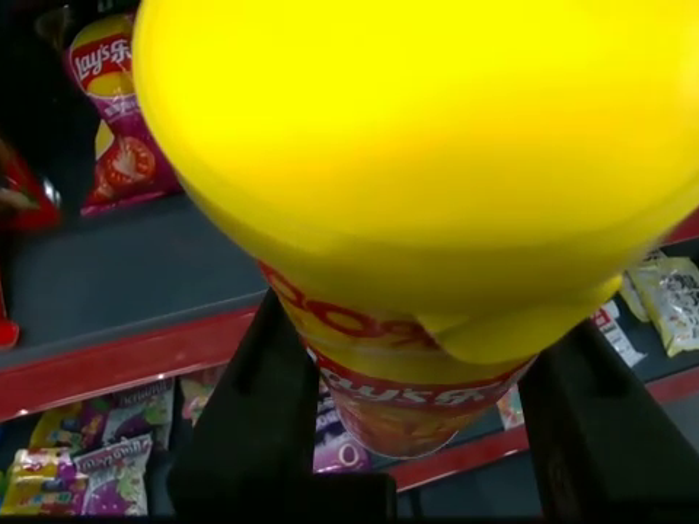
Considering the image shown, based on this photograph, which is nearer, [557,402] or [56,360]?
[557,402]

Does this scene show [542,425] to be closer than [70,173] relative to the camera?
Yes

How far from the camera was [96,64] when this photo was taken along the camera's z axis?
434 millimetres

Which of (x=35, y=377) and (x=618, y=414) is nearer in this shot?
(x=618, y=414)

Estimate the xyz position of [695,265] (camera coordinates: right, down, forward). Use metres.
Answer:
(0.642, 0.007, 0.836)

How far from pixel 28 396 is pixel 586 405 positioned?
40.8 centimetres

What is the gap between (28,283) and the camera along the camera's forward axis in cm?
41.6

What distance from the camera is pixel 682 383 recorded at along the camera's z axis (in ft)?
2.407

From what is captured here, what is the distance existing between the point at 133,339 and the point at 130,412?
0.495 m

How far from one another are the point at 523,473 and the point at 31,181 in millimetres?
1017

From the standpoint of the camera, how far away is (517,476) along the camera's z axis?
3.287 feet

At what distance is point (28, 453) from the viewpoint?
732 mm

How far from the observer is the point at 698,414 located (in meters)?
1.058

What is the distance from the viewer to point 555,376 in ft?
0.261

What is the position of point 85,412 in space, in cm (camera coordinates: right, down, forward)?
(-42.4, 24.4, 77.8)

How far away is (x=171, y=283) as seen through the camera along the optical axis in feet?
1.288

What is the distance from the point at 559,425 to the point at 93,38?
0.503 metres
